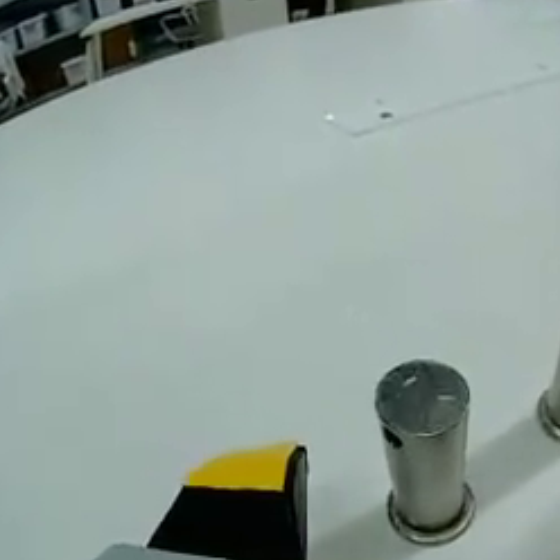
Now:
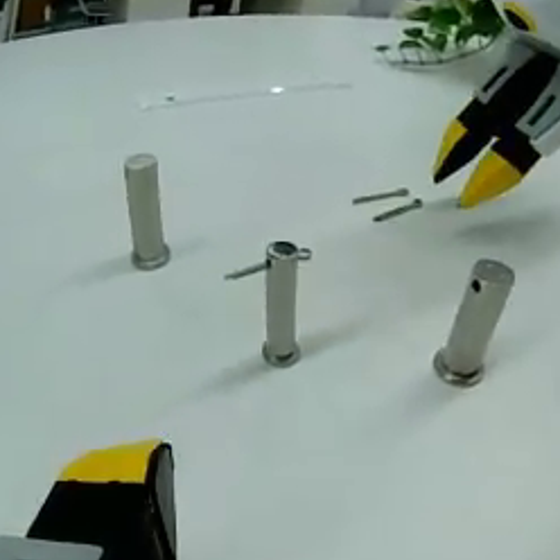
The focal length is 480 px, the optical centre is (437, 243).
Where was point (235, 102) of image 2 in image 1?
[475, 109]
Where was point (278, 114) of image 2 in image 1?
[542, 119]
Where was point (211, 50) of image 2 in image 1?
[379, 47]
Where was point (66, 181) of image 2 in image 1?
[302, 277]
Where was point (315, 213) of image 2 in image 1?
out of view
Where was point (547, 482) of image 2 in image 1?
out of view
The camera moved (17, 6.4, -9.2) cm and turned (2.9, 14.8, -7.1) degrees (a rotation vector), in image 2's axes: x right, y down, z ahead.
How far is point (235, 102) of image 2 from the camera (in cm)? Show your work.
Same point in image 1: (475, 109)
Lens distortion: too large to triangulate
Estimated depth ≈ 49.3 cm
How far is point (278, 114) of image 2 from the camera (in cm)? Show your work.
Same point in image 1: (542, 119)
Lens distortion: too large to triangulate
Estimated depth ≈ 48.9 cm
